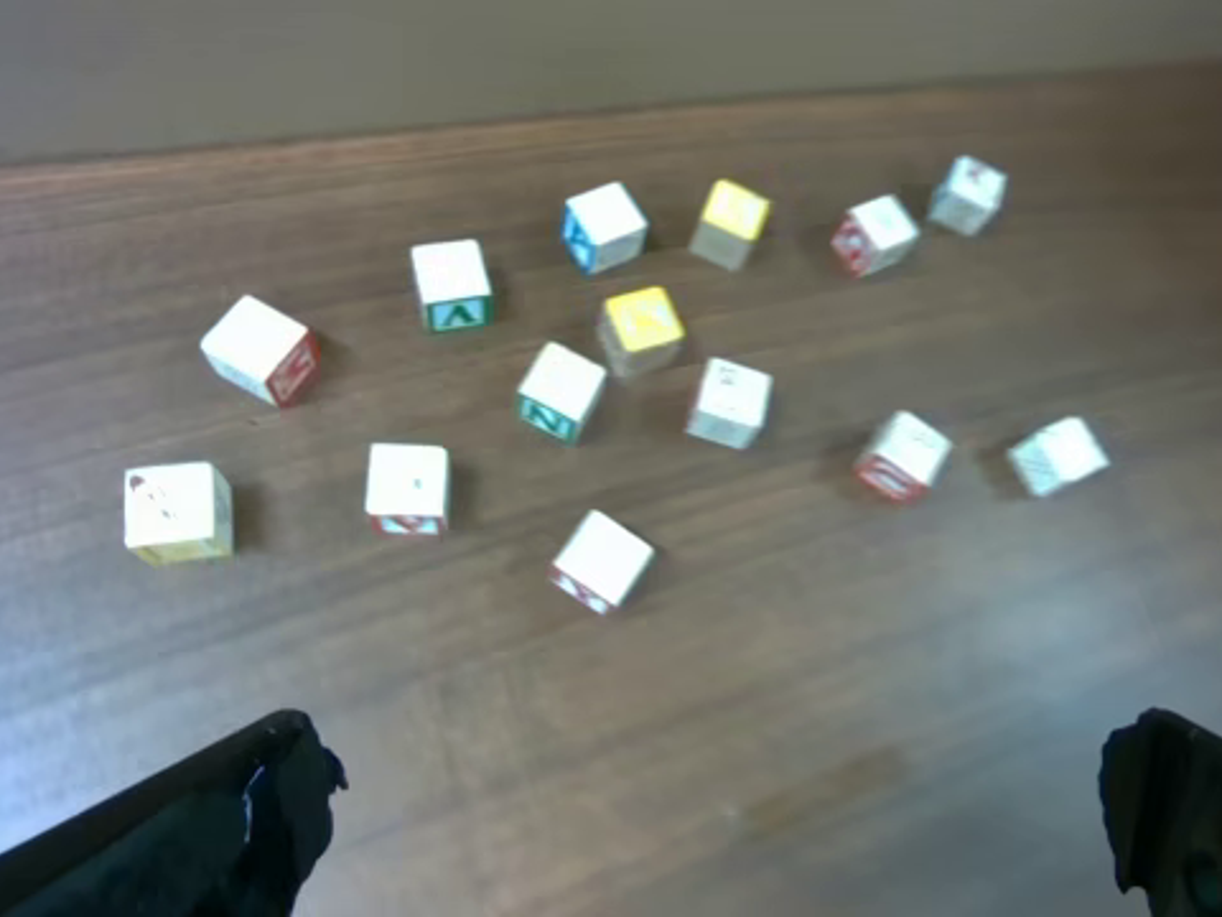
- If this photo were flipped top-to-bottom, would the white cube @ (255, 345) appear to the left or right of the yellow cube @ (737, 207)?
- Left.
- Which sits closer to the frame's left border: the white cube @ (255, 345) or the yellow cube @ (737, 207)?
- The white cube.
- Rotating the picture 90 degrees counterclockwise, which would sit farther left, the yellow cube @ (737, 207) or the white cube @ (255, 345)?
- The yellow cube.
- Sorting by position in the frame with the highest in the image listed first, which of the yellow cube @ (737, 207) or the white cube @ (255, 345) comes first?
- The yellow cube.
